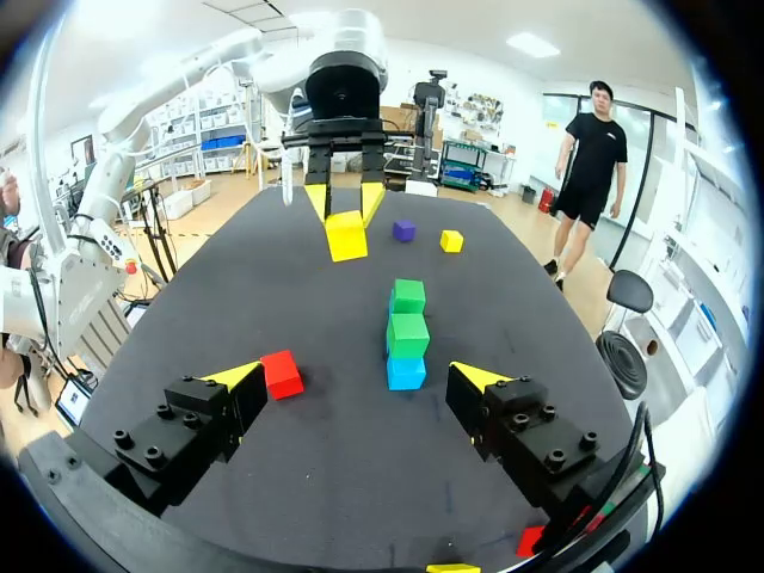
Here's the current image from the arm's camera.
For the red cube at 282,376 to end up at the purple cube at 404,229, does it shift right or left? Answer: right
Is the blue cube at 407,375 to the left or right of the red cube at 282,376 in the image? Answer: right
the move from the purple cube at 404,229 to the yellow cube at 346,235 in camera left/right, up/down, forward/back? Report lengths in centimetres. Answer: 8.2 cm to the left, then 5.2 cm down, then 23.9 cm back
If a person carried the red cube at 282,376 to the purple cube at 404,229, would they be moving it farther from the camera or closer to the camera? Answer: farther
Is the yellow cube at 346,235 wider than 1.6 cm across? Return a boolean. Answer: true
